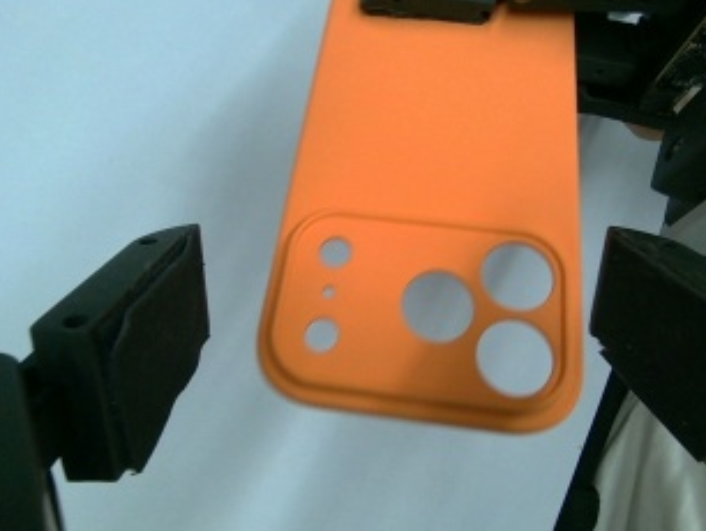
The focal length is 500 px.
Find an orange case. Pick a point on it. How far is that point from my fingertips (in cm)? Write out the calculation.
Where the fingertips would meet: at (414, 263), depth ≈ 11.2 cm
Orange case: at (434, 171), depth ≈ 12.8 cm
Ahead = object depth − fingertip depth = 12.8 − 11.2 = 1.6 cm
Right of the fingertips ≈ 0.7 cm
Down from the fingertips ≈ -2.3 cm
Distance = √(ahead² + right² + down²) = √(1.6² + 0.7² + (-2.3)²) = 2.9 cm
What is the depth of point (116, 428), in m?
0.070
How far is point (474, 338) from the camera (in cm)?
11.2
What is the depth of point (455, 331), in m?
0.246
